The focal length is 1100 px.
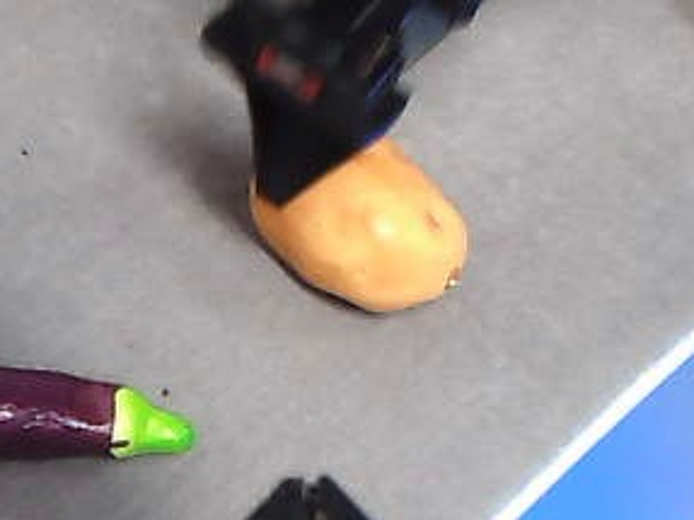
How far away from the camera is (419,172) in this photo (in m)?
0.45

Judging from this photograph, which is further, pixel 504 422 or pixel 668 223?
pixel 668 223

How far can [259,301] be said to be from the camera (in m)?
0.45

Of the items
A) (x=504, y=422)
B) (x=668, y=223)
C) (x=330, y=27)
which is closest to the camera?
(x=330, y=27)

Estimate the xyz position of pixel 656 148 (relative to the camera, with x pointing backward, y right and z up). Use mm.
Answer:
(-494, 137, 49)

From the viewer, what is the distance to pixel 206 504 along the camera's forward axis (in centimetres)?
40.2

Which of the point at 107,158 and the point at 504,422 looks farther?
the point at 107,158

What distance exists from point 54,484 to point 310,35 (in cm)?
18.9

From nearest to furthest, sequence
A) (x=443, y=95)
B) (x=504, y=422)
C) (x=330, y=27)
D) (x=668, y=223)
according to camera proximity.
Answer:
1. (x=330, y=27)
2. (x=504, y=422)
3. (x=668, y=223)
4. (x=443, y=95)

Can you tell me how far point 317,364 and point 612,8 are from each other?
23.6 centimetres

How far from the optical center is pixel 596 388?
0.43m

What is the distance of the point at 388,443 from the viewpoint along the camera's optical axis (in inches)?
16.43

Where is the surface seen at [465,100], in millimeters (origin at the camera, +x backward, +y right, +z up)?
(-506, 54, 73)

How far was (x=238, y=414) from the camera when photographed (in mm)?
421

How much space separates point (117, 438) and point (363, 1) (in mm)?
176

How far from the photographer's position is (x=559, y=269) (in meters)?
0.46

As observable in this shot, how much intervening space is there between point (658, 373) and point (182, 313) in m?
0.19

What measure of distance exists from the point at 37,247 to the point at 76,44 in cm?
11.2

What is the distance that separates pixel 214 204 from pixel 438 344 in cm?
11.5

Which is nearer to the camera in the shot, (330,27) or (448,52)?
(330,27)

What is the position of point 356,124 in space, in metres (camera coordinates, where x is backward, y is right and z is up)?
(-0.384, 0.003, 0.047)

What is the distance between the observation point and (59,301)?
0.44m

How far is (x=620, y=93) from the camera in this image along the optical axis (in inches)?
20.08
